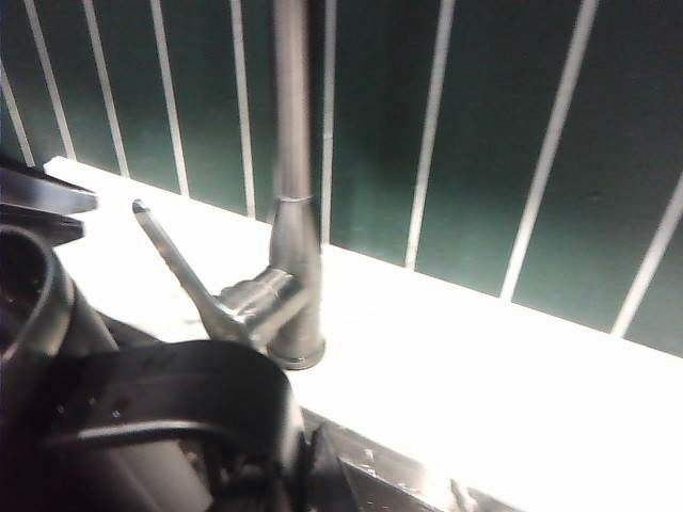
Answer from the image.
What depth does the camera see the spot at (x=648, y=426) at? A rough figure will do. Answer: 14 inches
How far apart are the spot at (x=508, y=164) and the spot at (x=601, y=118) in real space, point to point? A rough figure will do. Answer: 2 inches
What's the range from the camera to the spot at (x=592, y=20)? A rough figure will do. Answer: 10 inches
How far away does the spot at (x=144, y=178) sit from the point where this was shot? A rough figure will do. Answer: 19 inches
Tell which is farther away: the spot at (x=289, y=473) or the spot at (x=508, y=164). Answer: the spot at (x=508, y=164)
